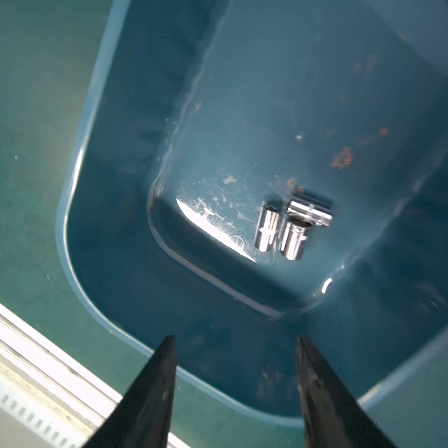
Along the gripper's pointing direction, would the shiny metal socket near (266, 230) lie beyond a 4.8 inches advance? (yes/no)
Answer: no
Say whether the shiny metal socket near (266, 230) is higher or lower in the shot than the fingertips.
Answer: higher
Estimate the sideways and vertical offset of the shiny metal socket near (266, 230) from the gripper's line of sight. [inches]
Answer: right: 0.9 inches and up: 0.3 inches
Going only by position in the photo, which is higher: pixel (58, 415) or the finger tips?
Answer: the finger tips
